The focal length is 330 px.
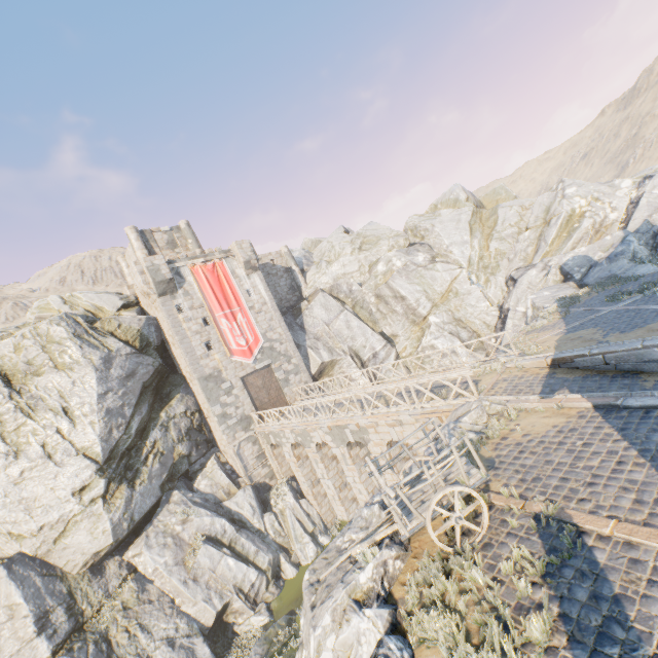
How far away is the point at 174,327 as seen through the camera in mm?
23750

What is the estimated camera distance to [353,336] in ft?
106

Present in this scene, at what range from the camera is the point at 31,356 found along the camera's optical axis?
20078 mm

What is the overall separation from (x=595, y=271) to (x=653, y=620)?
22.6 m

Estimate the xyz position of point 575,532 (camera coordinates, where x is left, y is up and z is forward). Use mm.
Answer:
(-4113, -3392, 5496)

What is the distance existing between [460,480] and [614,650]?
279 centimetres

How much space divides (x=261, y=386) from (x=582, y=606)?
24.1 meters

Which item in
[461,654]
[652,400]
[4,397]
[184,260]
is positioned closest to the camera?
[461,654]

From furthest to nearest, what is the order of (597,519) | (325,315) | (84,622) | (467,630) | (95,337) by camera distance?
(325,315)
(95,337)
(84,622)
(597,519)
(467,630)

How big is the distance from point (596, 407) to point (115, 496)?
22.9m

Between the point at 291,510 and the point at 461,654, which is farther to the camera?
the point at 291,510

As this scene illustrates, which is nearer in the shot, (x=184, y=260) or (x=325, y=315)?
(x=184, y=260)

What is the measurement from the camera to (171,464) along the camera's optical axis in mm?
21719

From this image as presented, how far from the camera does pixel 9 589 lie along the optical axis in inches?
619

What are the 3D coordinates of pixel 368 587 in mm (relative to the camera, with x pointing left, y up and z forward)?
(-704, -4602, 5855)

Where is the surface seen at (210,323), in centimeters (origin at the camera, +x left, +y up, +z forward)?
(922, 44, 2555)

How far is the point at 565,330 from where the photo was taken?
49.7 feet

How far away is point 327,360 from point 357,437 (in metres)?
13.8

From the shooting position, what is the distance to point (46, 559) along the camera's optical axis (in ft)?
57.1

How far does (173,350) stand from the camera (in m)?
25.2

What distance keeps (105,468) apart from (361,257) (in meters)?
28.2

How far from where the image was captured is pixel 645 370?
10.4 metres

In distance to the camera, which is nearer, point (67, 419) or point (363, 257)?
point (67, 419)
